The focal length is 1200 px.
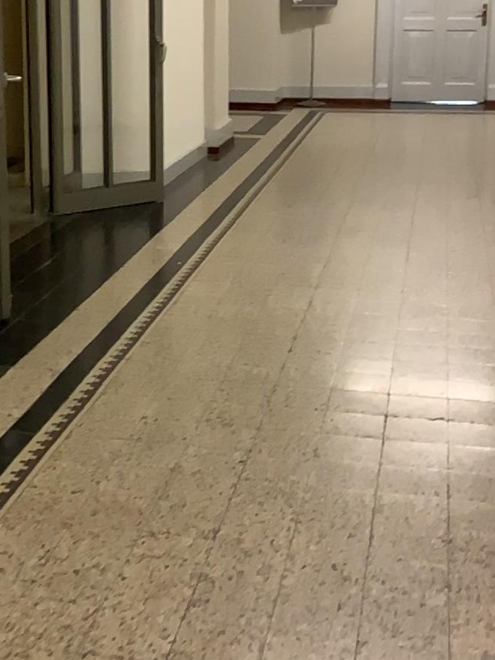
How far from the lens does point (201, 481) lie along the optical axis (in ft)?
11.7

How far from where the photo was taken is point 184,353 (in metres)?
4.64

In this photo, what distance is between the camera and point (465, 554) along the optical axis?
10.5ft

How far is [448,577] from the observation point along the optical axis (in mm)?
3090

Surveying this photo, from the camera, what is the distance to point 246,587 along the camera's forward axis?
300 centimetres

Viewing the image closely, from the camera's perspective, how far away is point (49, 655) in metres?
2.69
